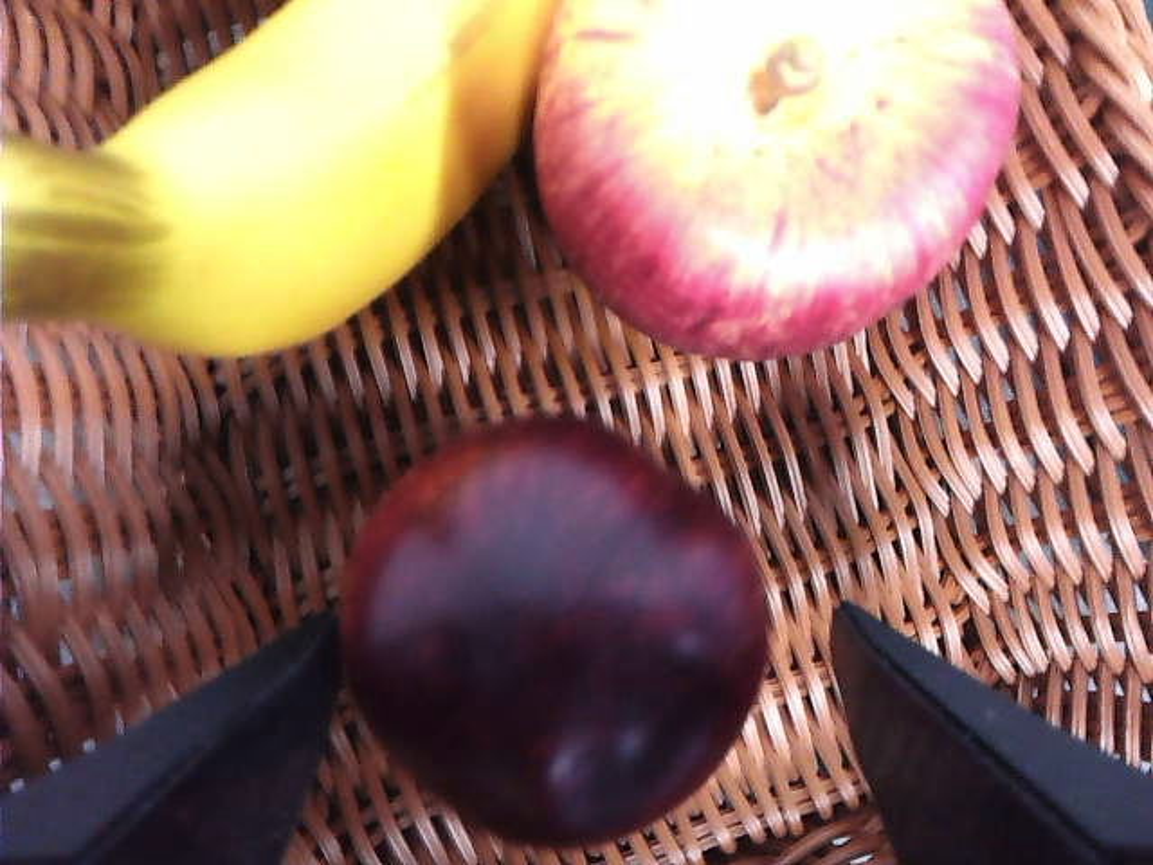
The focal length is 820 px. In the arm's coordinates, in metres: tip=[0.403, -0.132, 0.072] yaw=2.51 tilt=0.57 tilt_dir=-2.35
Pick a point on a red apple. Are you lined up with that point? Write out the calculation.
Red apple: pixel (762, 170)
Spot straight below the gripper: (596, 630)
Error right in the image: about 0.019 m
Error up in the image: about 0.059 m
Image right, in the arm's axes = (cos(yaw), sin(yaw)) = (cos(2.51), sin(2.51)) = (-0.807, 0.590)
Image up, in the arm's axes = (-sin(yaw), cos(yaw)) = (-0.590, -0.807)
Move = error right * image right + error up * image up = 0.019 * (-0.807, 0.590) + 0.059 * (-0.590, -0.807) = (-0.050, -0.036) m
New position = tip + move = (0.403, -0.132) + (-0.050, -0.036) = (0.353, -0.168) m
Distance to move = sqrt((-0.050)^2 + (-0.036)^2) = 0.062 m
Lined up (within 0.02 m)? 0.062 >= 0.02, so no
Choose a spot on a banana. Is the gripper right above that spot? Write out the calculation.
Banana: pixel (278, 188)
Spot straight below the gripper: (596, 630)
Error right in the image: about -0.043 m
Error up in the image: about 0.055 m
Image right, in the arm's axes = (cos(yaw), sin(yaw)) = (cos(2.51), sin(2.51)) = (-0.807, 0.590)
Image up, in the arm's axes = (-sin(yaw), cos(yaw)) = (-0.590, -0.807)
Move = error right * image right + error up * image up = -0.043 * (-0.807, 0.590) + 0.055 * (-0.590, -0.807) = (0.002, -0.070) m
New position = tip + move = (0.403, -0.132) + (0.002, -0.070) = (0.405, -0.202) m
Distance to move = sqrt(0.002^2 + (-0.070)^2) = 0.070 m
Lined up (within 0.02 m)? 0.070 >= 0.02, so no
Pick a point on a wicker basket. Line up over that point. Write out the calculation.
Wicker basket: pixel (943, 469)
Spot straight below the gripper: (596, 630)
Error right in the image: about 0.073 m
Error up in the image: about 0.030 m
Image right, in the arm's axes = (cos(yaw), sin(yaw)) = (cos(2.51), sin(2.51)) = (-0.807, 0.590)
Image up, in the arm's axes = (-sin(yaw), cos(yaw)) = (-0.590, -0.807)
Move = error right * image right + error up * image up = 0.073 * (-0.807, 0.590) + 0.030 * (-0.590, -0.807) = (-0.077, 0.019) m
New position = tip + move = (0.403, -0.132) + (-0.077, 0.019) = (0.326, -0.113) m
Distance to move = sqrt((-0.077)^2 + 0.019^2) = 0.079 m
Lined up already (within 0.02 m)? 0.079 >= 0.02, so no
